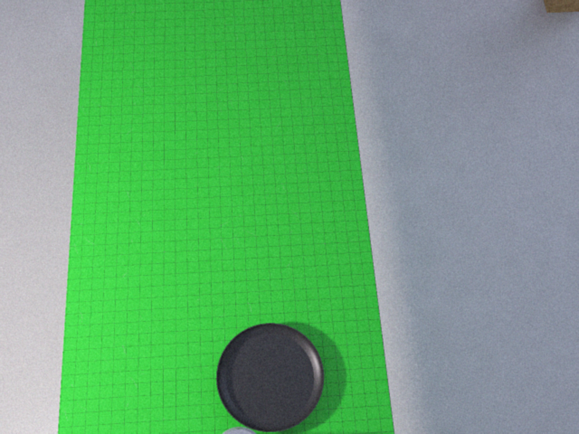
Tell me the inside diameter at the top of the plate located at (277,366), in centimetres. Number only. 17.6
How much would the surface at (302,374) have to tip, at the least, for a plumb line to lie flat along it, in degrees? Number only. 90
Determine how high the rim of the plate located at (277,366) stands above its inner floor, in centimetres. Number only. 1.5
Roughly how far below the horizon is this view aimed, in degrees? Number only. 67
